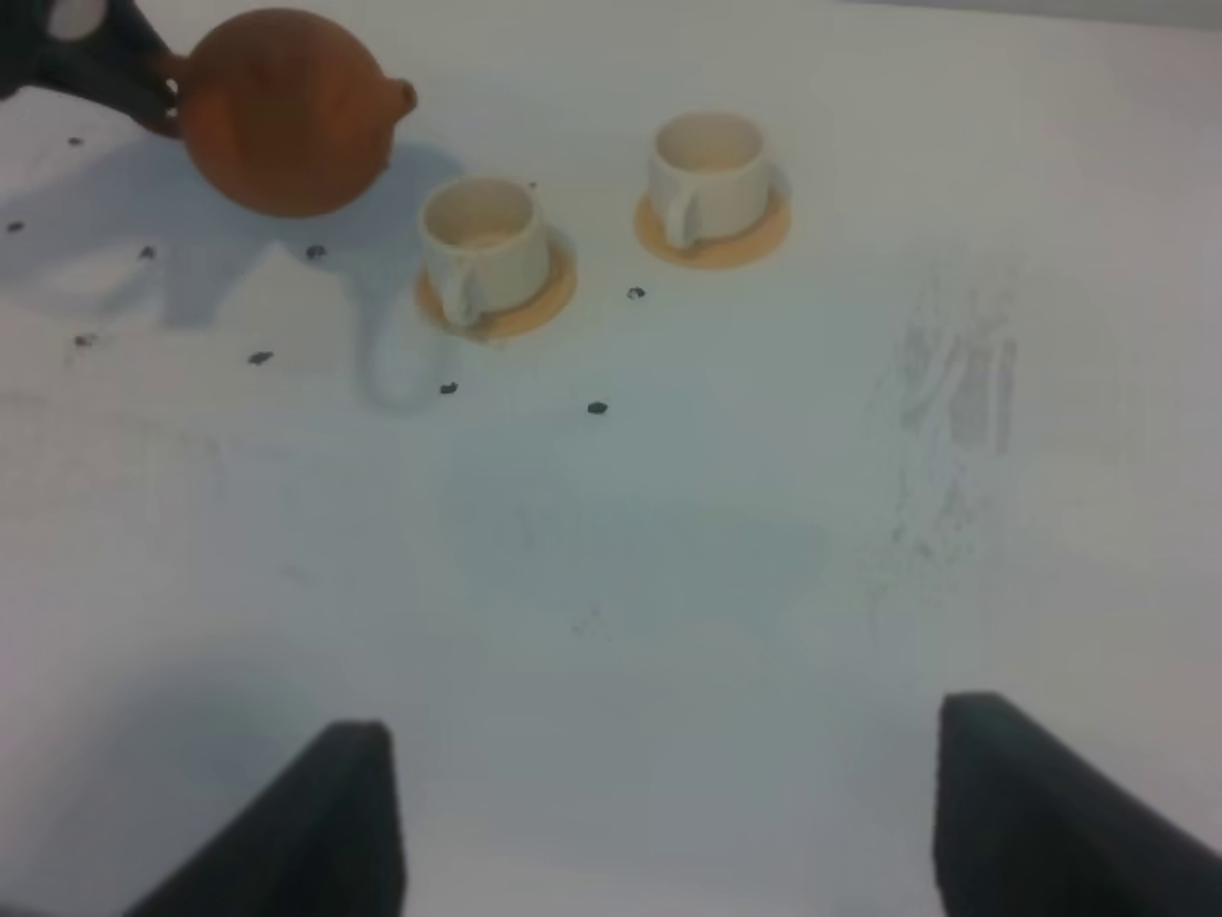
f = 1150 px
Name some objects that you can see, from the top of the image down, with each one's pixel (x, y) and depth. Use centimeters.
- beige cup: [709, 172]; 50.9 cm
- round wooden coaster: [770, 232]; 54.6 cm
- beige cup: [485, 239]; 53.0 cm
- round wooden coaster: [560, 287]; 53.3 cm

